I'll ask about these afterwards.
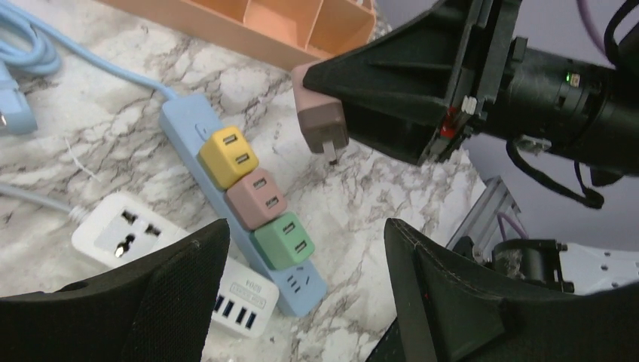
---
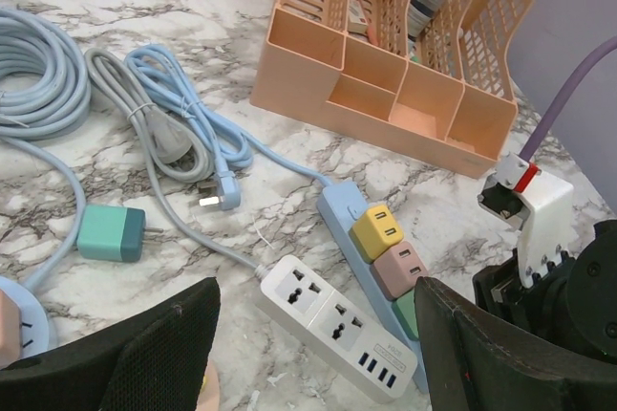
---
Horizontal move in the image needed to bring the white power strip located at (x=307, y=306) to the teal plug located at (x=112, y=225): left.
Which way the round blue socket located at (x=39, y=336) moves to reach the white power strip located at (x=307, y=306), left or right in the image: right.
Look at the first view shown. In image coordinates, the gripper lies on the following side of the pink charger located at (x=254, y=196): right.
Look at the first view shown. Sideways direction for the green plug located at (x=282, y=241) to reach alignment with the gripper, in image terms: right.
